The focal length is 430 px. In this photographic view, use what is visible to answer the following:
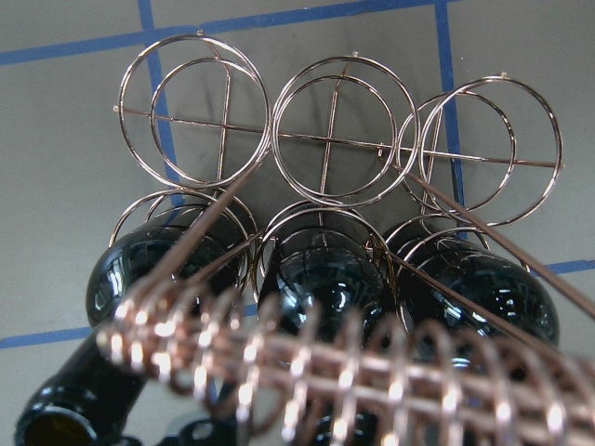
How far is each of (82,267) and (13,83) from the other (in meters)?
0.161

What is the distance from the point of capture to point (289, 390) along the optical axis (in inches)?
5.04

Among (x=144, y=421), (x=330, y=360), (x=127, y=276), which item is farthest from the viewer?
(x=144, y=421)

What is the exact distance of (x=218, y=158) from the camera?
0.363 metres

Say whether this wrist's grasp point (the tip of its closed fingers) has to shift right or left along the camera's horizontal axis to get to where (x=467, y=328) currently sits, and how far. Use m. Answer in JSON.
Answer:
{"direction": "right", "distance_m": 0.068}

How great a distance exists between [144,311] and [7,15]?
33.3cm

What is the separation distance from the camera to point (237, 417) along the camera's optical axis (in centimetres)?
12.1

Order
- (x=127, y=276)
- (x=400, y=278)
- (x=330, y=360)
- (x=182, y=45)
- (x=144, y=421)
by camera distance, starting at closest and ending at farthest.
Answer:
1. (x=330, y=360)
2. (x=127, y=276)
3. (x=400, y=278)
4. (x=182, y=45)
5. (x=144, y=421)

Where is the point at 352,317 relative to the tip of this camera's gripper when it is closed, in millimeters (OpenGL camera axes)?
(13, 14, -39)

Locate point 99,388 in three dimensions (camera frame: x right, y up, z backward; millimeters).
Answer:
(-60, -50, -129)

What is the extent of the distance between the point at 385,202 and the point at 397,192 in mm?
13

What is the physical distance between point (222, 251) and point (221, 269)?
15 millimetres

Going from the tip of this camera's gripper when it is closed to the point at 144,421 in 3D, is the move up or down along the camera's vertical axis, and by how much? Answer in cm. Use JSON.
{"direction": "down", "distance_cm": 12.5}

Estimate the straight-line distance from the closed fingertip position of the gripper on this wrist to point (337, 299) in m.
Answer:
0.048

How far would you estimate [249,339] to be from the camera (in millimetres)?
136

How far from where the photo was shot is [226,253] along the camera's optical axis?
0.766ft

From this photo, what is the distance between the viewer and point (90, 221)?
370 millimetres

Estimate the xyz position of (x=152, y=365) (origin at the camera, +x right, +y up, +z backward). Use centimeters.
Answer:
(-4.8, -4.6, -14.1)

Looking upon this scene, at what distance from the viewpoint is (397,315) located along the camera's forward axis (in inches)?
9.68

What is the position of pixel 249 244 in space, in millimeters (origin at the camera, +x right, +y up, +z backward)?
(-31, -14, -271)

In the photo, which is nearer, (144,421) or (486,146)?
(486,146)

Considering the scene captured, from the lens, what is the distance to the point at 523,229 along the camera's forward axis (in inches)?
14.76

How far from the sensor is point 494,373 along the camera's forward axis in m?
0.159

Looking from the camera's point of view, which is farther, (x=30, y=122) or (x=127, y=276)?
(x=30, y=122)

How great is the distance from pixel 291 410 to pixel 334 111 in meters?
0.270

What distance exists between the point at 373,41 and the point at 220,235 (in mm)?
210

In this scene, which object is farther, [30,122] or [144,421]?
[144,421]
